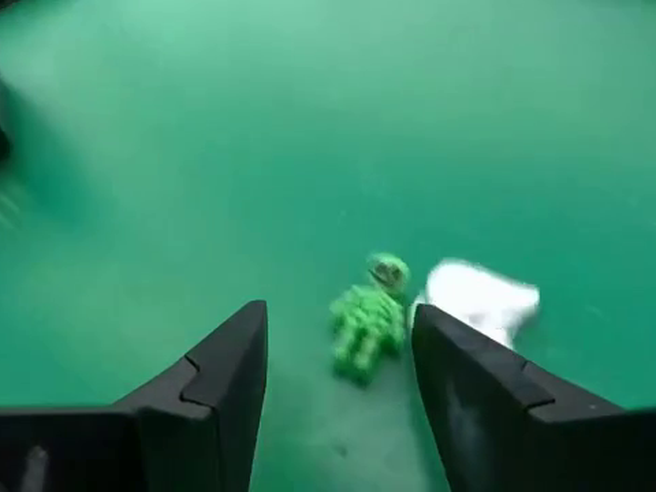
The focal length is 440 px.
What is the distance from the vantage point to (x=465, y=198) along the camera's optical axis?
0.163 meters

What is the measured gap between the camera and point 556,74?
0.198 metres

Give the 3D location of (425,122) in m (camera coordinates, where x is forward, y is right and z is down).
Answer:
(0.188, 0.040, -0.051)

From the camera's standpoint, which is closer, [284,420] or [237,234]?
[284,420]

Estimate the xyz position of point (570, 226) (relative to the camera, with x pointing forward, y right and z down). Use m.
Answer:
(0.153, 0.080, -0.007)

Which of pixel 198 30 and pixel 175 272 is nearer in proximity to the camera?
pixel 175 272

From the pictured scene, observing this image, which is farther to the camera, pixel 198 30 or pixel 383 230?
pixel 198 30

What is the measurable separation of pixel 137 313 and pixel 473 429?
0.364ft

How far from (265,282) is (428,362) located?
0.223 ft

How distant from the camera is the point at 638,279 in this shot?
13.9 centimetres

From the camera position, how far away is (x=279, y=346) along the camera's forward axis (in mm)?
135

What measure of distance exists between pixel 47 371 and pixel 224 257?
67 millimetres

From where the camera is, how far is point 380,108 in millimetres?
195

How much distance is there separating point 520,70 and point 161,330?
18.4 centimetres

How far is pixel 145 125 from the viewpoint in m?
0.204

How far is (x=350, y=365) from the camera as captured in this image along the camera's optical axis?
12.7 cm

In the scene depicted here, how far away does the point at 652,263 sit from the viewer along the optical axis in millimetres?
143
